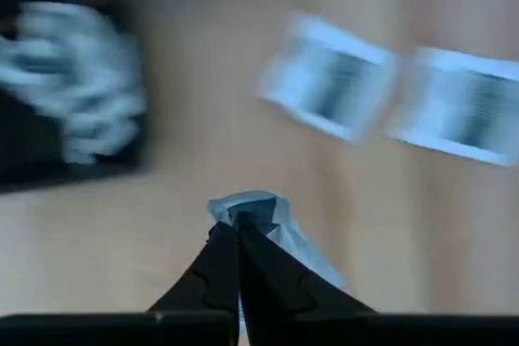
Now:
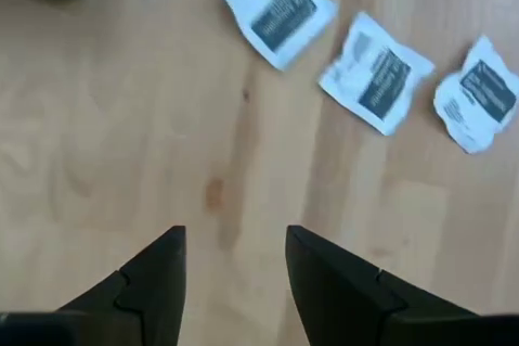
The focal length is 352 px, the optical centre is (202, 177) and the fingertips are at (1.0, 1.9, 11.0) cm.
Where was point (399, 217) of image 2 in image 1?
out of view
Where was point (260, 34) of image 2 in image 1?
[321, 112]
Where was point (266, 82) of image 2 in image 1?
[340, 155]
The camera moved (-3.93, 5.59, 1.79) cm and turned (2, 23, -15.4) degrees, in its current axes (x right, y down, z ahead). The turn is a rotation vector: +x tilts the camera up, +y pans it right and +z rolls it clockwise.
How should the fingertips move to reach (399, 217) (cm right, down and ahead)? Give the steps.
In image 1: out of view, so can't triangulate
Depth ≈ 20.9 cm
Right of the camera = (x - centre x) * depth / focal length = (399 - 202) * 20.9 / 352 = 11.7 cm
Down from the camera = (y - centre y) * depth / focal length = (217 - 177) * 20.9 / 352 = 2.4 cm
From the fingertips = (right, down, depth) - fingertips = (11.7, 2.4, 20.9) - (1.0, 1.9, 11.0) = (10.7, 0.5, 9.9) cm
Would the fingertips close on that exact spot? no
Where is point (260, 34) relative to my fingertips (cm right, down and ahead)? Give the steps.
In image 1: (321, 112)
Lens distortion: small
Corrected for the turn = (321, 112) rotated by (-2, -23, 15.4) degrees = (187, 141)
Disparity in y = 141 - 34 = 107 px
Pixels from centre = 141 - 177 = -36 px
Depth = (focal length * move down - pixels from centre * move ahead) / disparity = (352 * 5.59 - (-36) * 1.79) / 107 = (1967.68 - (-64.44)) / 107 = 2032.12 / 107 = 19.0 cm
Right of the camera = (x - centre x) * depth / focal length = (260 - 202) * 19.0 / 352 = 3.1 cm
Down from the camera = (y - centre y) * depth / focal length = (34 - 177) * 19.0 / 352 = -7.7 cm
From the fingertips = (right, down, depth) - fingertips = (3.1, -7.7, 19.0) - (1.0, 1.9, 11.0) = (2.1, -9.6, 8.0) cm
Would the fingertips close on that exact spot? no
